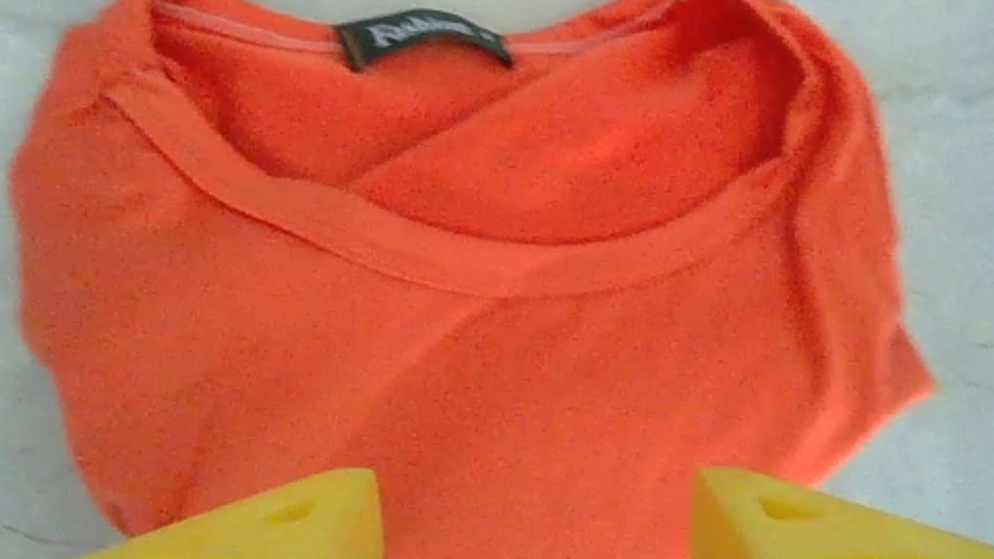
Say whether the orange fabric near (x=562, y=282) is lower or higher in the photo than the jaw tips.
higher

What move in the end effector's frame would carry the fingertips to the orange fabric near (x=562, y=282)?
0.8 centimetres right, 3.8 centimetres down and 11.2 centimetres forward

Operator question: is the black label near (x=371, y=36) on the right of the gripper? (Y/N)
N

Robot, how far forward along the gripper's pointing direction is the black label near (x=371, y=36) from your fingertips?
about 13.6 centimetres

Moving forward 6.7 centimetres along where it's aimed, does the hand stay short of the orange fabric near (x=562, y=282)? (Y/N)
Y

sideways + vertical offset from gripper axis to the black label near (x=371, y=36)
4.0 centimetres left and 2.0 centimetres up

